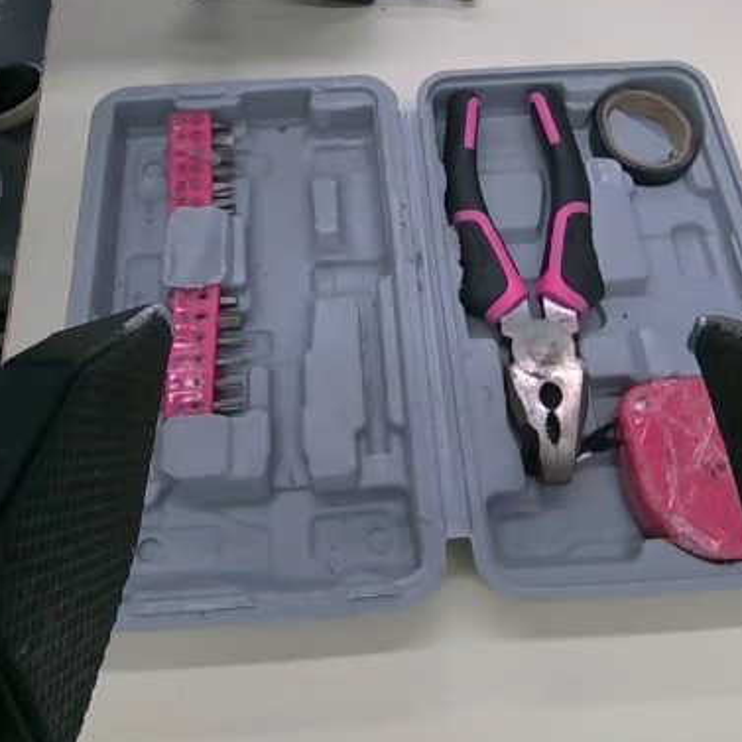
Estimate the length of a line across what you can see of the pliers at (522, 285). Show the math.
True span ≈ 5.0 cm
Opposite edges: (460, 295), (600, 274)
Apparent span = √((600 - 460)² + (295 - 274)²) = 142 px
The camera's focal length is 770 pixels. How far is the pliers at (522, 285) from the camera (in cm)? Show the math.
Distance = focal length × true span / apparent span = 770 × 5.0 / 142 = 27.1 cm
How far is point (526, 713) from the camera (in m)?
0.224
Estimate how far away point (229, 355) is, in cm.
25.8
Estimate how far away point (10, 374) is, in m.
0.070
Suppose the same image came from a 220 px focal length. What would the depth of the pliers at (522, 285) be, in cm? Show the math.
Distance = focal length × true span / apparent span = 220 × 5.0 / 142 = 7.7 cm
